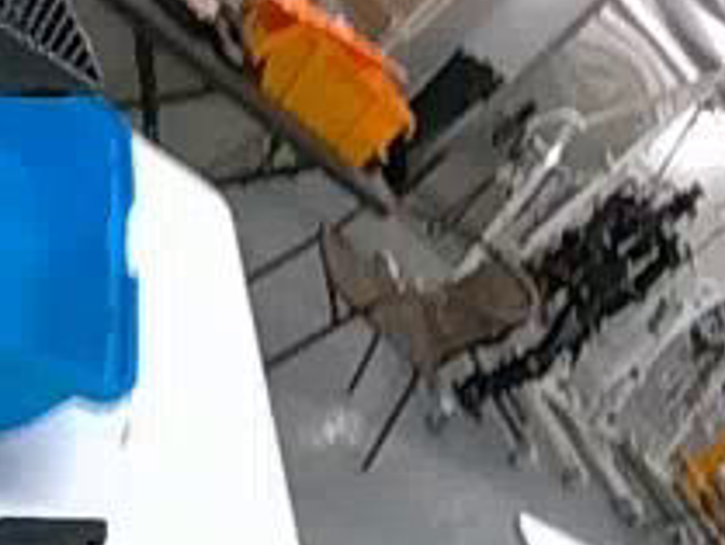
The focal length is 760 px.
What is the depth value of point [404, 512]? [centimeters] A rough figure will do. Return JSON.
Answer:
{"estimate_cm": 238}
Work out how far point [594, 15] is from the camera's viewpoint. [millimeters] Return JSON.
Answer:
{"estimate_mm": 4982}
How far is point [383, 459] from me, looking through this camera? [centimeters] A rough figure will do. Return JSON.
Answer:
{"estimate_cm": 253}
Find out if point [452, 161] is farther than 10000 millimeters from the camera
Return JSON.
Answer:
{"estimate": false}
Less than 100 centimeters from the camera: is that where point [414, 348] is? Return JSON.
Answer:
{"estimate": false}
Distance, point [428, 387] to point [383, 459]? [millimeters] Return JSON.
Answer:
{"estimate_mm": 713}
